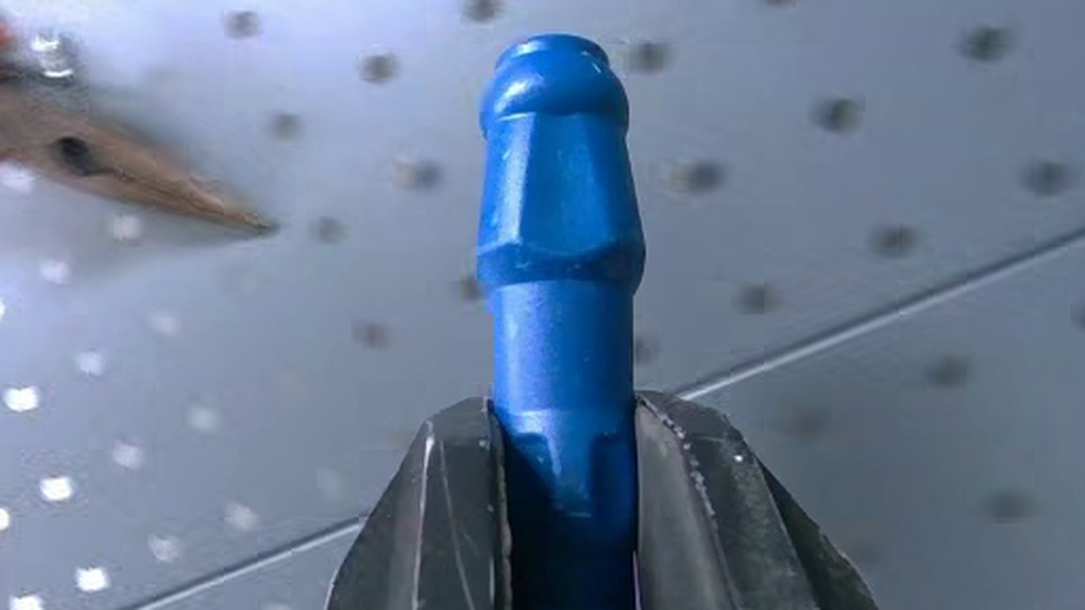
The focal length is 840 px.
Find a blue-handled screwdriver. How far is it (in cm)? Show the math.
Location: (558, 372)
Endpoints: (493, 407), (634, 405)
Size in the image = √((634 − 493)² + (407 − 405)²) = 141 px
True size ≈ 1.5 cm
Depth = focal length × true size ÷ size in the image = 840 × 1.5 ÷ 141 = 8.9 cm
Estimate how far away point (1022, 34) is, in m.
0.136
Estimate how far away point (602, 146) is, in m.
0.093
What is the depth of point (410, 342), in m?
0.165
